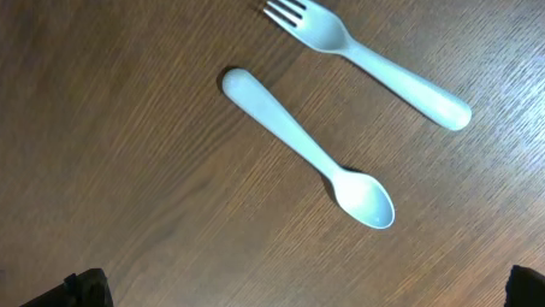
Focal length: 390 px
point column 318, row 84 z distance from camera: 27 cm
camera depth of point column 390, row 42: 25 cm
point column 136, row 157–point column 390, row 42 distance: 20 cm
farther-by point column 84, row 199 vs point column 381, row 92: 4 cm
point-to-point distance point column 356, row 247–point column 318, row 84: 14 cm
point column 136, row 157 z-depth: 29 cm
